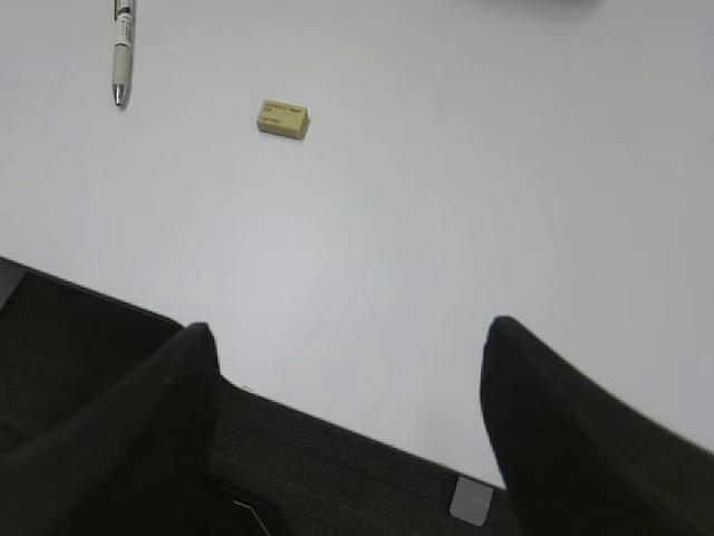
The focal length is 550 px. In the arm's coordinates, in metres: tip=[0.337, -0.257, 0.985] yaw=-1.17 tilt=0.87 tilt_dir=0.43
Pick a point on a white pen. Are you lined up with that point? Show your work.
White pen: at (125, 25)
Spot straight below the gripper: (368, 492)
Error right in the picture ≈ -0.175 m
Error up in the picture ≈ 0.310 m
Picture right, in the arm's axes = (cos(yaw), sin(yaw)) = (cos(-1.17), sin(-1.17)) = (0.390, -0.921)
Picture up, in the arm's axes = (-sin(yaw), cos(yaw)) = (0.921, 0.390)
Move = error right · picture right + error up · picture up = -0.175 · (0.390, -0.921) + 0.310 · (0.921, 0.390) = (0.217, 0.282) m
Target = tip + move = (0.337, -0.257) + (0.217, 0.282) = (0.554, 0.025) m
Length of the move = √(0.217² + 0.282²) = 0.356 m
Lined up (within 0.02 m)? 0.356 ≥ 0.02, so no
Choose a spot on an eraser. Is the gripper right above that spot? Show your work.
Eraser: at (283, 120)
Spot straight below the gripper: (368, 492)
Error right in the picture ≈ -0.050 m
Error up in the picture ≈ 0.217 m
Picture right, in the arm's axes = (cos(yaw), sin(yaw)) = (cos(-1.17), sin(-1.17)) = (0.390, -0.921)
Picture up, in the arm's axes = (-sin(yaw), cos(yaw)) = (0.921, 0.390)
Move = error right · picture right + error up · picture up = -0.050 · (0.390, -0.921) + 0.217 · (0.921, 0.390) = (0.180, 0.131) m
Target = tip + move = (0.337, -0.257) + (0.180, 0.131) = (0.517, -0.126) m
Length of the move = √(0.180² + 0.131²) = 0.223 m
Lined up (within 0.02 m)? 0.223 ≥ 0.02, so no
